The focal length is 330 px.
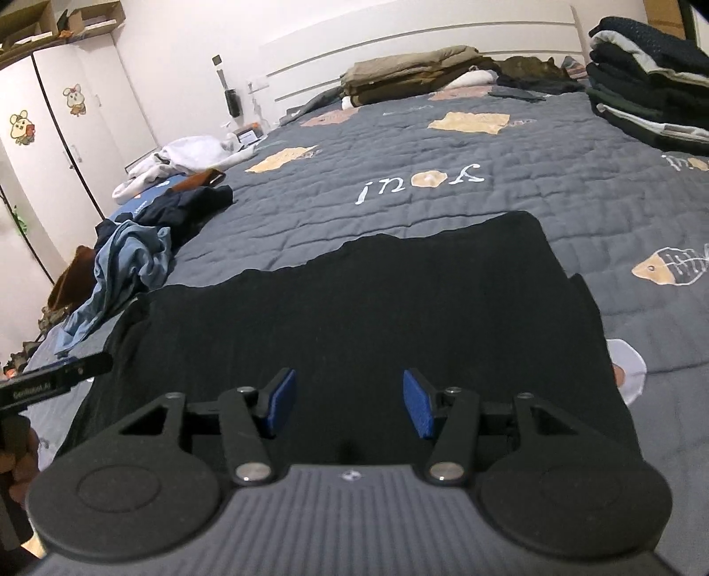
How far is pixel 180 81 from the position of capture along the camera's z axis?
171.2 centimetres

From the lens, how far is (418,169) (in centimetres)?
52.8

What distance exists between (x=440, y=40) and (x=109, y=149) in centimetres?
217.8

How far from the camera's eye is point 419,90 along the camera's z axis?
3.856 feet

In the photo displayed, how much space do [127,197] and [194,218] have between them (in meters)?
0.674

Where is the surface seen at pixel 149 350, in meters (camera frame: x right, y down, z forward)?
(-0.218, 0.059, 0.308)

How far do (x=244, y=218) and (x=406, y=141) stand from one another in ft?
1.323

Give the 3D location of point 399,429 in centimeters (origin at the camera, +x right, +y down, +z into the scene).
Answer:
(2.9, 7.8, 18.2)

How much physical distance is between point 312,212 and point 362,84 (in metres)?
1.083

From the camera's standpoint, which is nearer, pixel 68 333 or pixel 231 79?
pixel 68 333

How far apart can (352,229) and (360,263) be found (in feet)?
0.402

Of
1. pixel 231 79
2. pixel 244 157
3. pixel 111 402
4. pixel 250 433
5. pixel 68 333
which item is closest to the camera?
pixel 250 433

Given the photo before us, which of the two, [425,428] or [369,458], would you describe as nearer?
[425,428]

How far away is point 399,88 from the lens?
3.897ft

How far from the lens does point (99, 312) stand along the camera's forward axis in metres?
0.456

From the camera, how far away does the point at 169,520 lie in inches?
1.50

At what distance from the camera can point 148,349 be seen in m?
0.308

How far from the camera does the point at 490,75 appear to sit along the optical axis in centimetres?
109.4

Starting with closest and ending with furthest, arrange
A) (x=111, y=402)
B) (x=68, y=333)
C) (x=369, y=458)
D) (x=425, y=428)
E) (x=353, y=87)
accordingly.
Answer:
(x=425, y=428), (x=369, y=458), (x=111, y=402), (x=68, y=333), (x=353, y=87)

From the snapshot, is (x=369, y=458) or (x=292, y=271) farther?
(x=292, y=271)

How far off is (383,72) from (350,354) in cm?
137.9

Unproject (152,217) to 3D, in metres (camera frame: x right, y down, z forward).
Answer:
(-0.404, -0.161, 0.571)

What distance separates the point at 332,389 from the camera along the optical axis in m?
0.224
